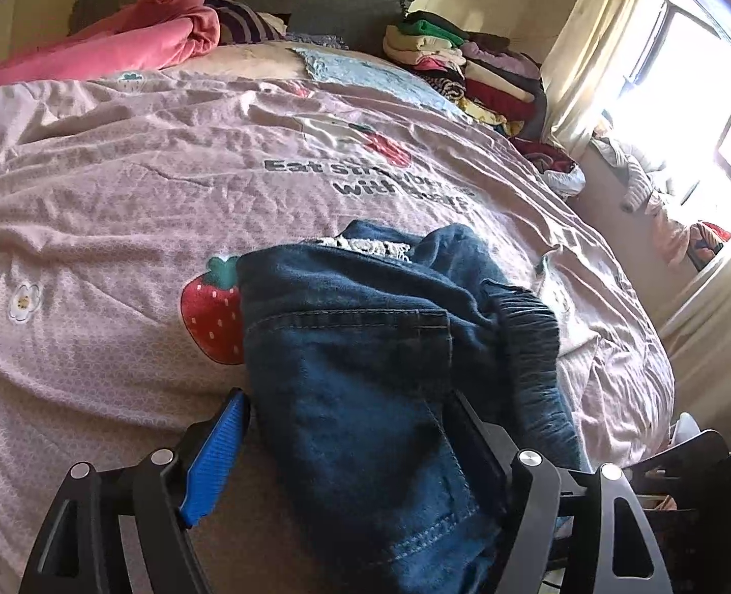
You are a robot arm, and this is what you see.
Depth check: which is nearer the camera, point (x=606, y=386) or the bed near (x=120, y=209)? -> The bed near (x=120, y=209) is nearer.
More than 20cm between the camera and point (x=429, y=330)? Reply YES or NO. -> NO
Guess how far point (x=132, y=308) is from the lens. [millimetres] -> 136mm or so.
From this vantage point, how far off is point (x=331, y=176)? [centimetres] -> 27.2cm from the camera.
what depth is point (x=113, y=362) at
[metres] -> About 0.114m from the camera.
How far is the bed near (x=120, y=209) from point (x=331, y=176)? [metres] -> Close to 0.184m.
